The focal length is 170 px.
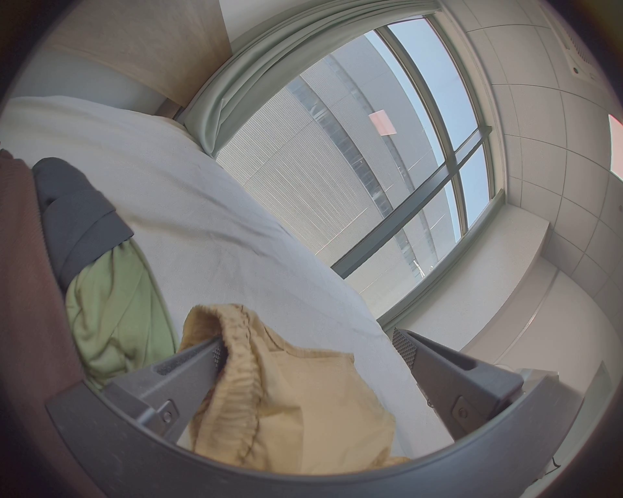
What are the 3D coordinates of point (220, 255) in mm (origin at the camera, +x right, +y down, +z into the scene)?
(-173, 12, 297)

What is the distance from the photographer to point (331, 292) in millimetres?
788

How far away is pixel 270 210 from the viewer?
109.7 cm

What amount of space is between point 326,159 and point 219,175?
27.49 inches

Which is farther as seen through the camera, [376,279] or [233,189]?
[376,279]

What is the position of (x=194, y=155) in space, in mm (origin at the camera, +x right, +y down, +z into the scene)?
(-466, -379, 534)

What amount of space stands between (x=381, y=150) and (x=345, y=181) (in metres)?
0.38

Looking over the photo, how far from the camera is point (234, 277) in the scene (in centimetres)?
29.0

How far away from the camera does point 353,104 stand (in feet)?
2.90

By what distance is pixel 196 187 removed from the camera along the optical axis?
380 millimetres

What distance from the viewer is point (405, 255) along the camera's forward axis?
1.56 meters

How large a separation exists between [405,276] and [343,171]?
131.7 centimetres

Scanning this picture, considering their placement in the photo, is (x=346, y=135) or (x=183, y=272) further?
(x=346, y=135)

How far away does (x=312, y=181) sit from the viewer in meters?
1.08

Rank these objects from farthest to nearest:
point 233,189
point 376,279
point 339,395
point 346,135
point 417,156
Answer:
point 376,279 → point 417,156 → point 346,135 → point 233,189 → point 339,395

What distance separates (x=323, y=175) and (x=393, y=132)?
66.6 cm

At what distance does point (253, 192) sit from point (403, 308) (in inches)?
76.25

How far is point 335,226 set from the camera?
1.31m

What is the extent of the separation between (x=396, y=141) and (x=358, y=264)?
1060 mm

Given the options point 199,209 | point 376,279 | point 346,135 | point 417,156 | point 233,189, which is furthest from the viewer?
point 376,279

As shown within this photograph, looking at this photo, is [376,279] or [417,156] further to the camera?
[376,279]

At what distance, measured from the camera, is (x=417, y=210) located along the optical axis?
4.213 ft

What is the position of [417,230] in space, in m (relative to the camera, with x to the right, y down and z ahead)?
(1.052, -0.187, 1.477)
